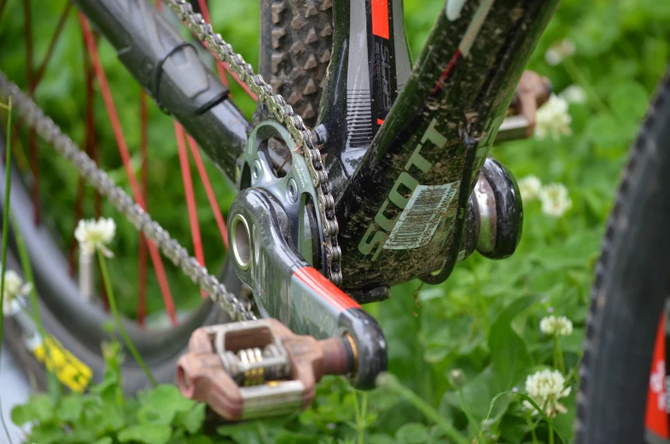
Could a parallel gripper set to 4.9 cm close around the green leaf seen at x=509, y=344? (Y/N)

Y

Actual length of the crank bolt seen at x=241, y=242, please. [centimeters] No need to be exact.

3 cm

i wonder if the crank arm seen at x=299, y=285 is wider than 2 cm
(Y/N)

Y

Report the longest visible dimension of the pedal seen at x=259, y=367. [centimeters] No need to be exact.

9 cm

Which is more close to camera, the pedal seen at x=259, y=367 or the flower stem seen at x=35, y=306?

the pedal

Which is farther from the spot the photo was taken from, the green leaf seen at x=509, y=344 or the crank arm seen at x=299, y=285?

the green leaf

